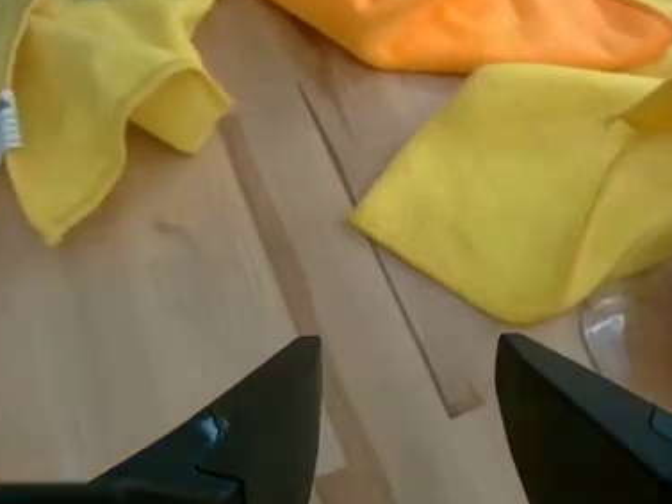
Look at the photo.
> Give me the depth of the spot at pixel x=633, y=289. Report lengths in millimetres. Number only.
263
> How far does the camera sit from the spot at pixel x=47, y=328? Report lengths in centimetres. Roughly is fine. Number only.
20
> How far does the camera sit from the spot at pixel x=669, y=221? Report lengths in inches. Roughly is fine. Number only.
9
